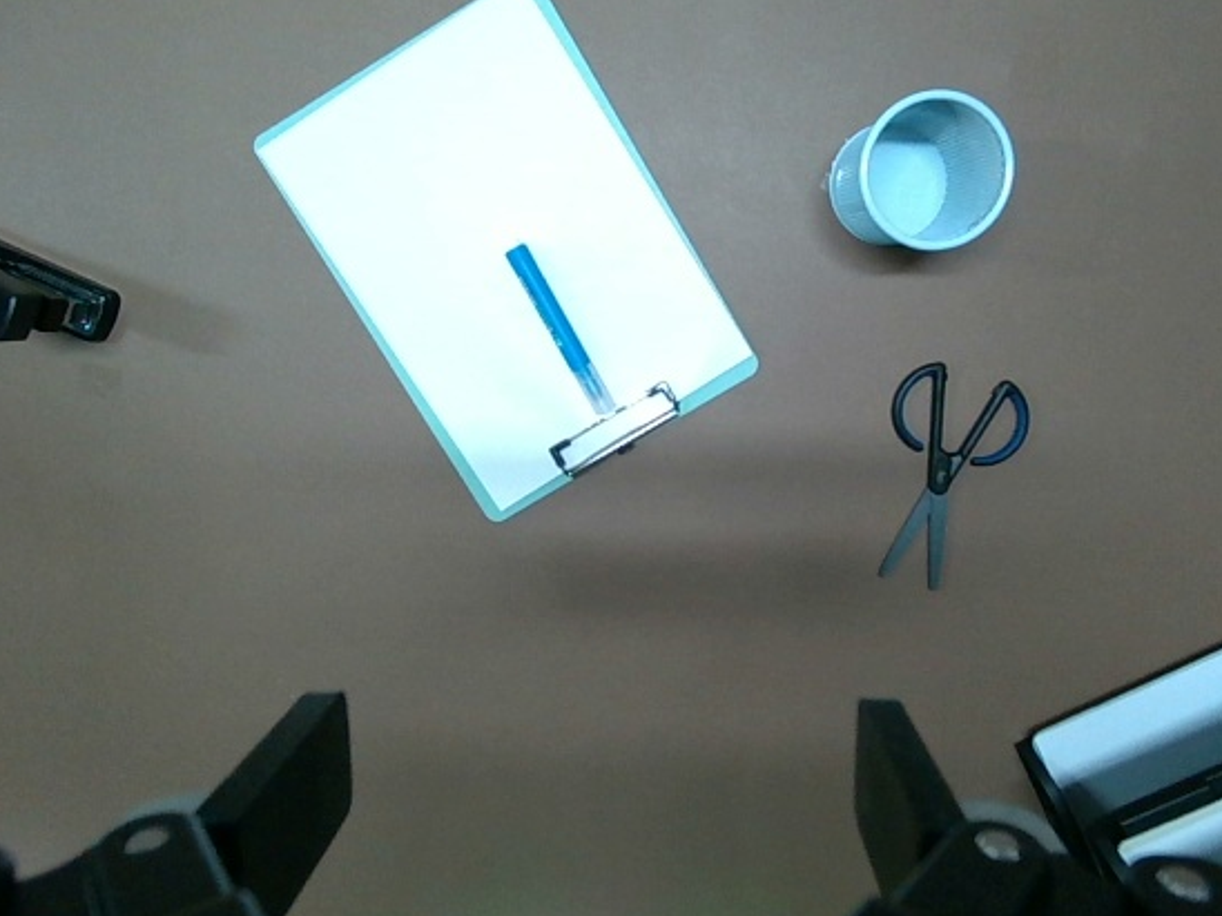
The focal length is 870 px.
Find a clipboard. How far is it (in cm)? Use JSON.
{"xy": [476, 145], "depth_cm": 58.3}
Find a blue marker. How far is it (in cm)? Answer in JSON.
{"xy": [520, 257], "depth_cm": 57.8}
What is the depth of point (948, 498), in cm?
62.0
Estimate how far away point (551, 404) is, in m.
0.607
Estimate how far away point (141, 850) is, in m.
0.102
